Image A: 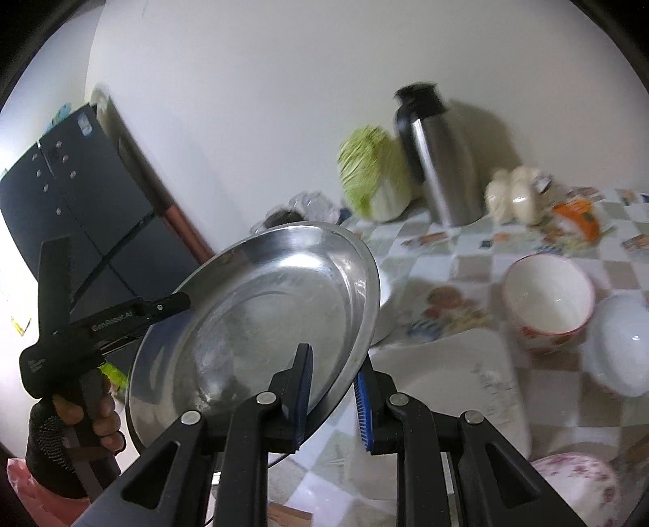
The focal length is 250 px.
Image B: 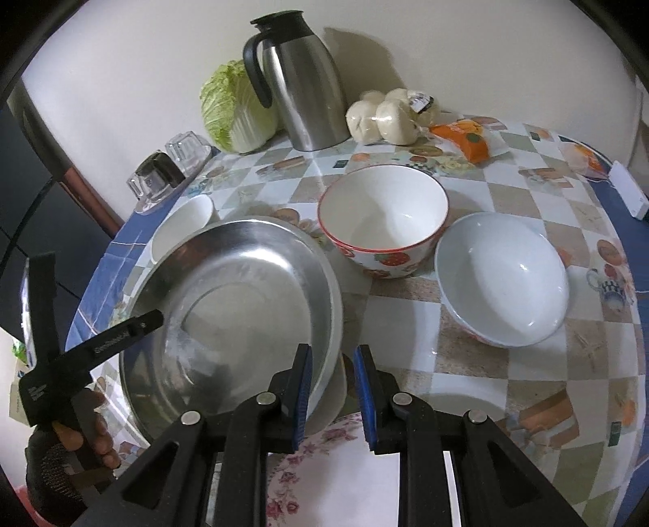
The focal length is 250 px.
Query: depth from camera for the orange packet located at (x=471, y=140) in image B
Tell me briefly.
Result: Roughly 25.9cm from the viewpoint.
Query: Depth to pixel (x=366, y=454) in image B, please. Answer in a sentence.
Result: The depth is 14.8cm.
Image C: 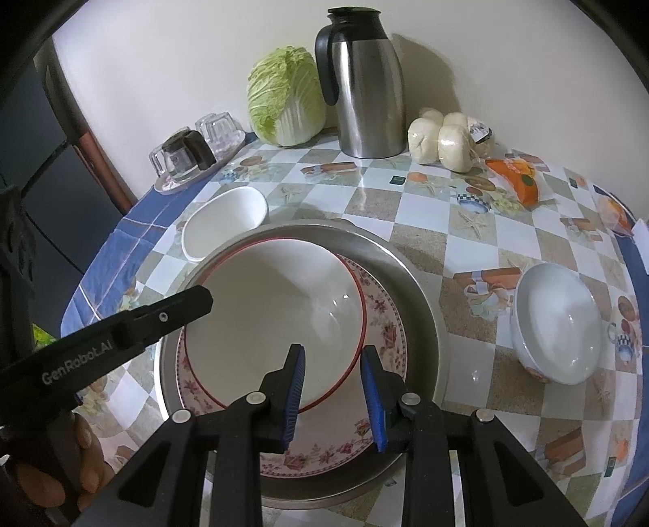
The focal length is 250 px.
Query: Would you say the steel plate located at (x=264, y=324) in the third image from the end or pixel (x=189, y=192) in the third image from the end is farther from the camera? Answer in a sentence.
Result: Pixel (x=189, y=192) in the third image from the end is farther.
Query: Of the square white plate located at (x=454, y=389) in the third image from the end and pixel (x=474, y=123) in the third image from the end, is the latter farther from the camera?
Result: yep
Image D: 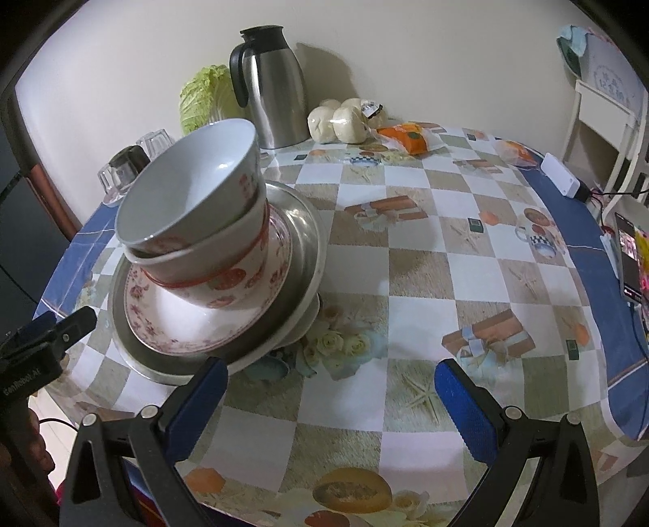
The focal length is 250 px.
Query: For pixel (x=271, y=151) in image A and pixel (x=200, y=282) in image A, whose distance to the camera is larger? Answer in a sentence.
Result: Pixel (x=271, y=151) in image A is further.
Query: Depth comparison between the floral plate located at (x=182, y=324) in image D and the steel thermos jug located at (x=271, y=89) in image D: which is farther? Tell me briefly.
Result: The steel thermos jug, I'd say.
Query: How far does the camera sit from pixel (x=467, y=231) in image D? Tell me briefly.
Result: Approximately 26.6cm.
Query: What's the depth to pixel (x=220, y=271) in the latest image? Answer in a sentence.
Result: It's 14.5cm away.
